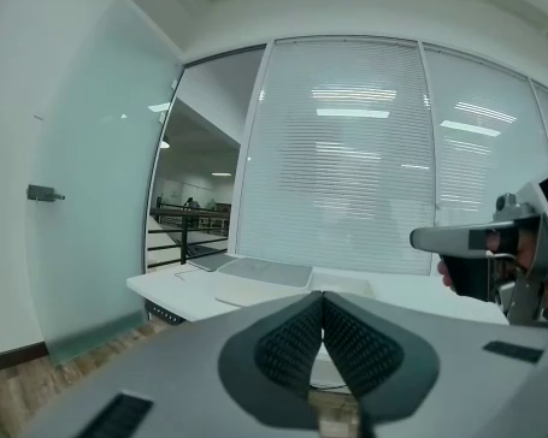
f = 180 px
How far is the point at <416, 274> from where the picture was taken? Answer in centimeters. 70.7 centimeters.
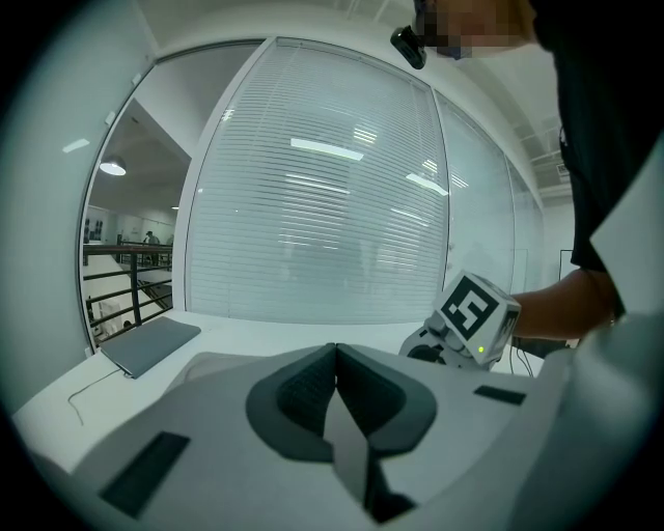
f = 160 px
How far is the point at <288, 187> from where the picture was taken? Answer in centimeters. 48.1 centimeters.
